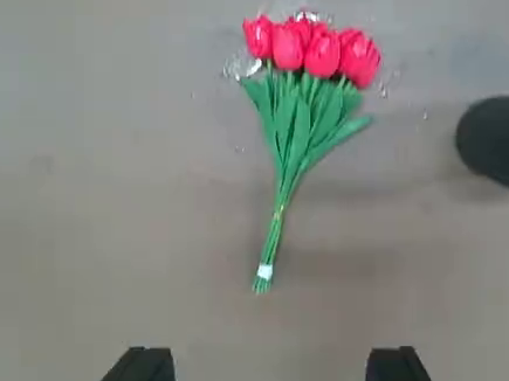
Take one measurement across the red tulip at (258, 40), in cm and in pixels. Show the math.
True size ≈ 4.3 cm
Opposite edges: (258, 18), (258, 57)
Apparent size = 57 - 18 = 39 px
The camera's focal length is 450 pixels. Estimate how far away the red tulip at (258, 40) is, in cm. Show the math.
Depth = focal length · true size / apparent size = 450 · 4.3 / 39 = 49.6 cm
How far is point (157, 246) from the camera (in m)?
0.60
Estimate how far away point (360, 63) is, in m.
0.50
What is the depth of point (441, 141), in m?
0.55
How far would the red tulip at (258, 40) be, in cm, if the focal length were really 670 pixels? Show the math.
Depth = focal length · true size / apparent size = 670 · 4.3 / 39 = 73.9 cm
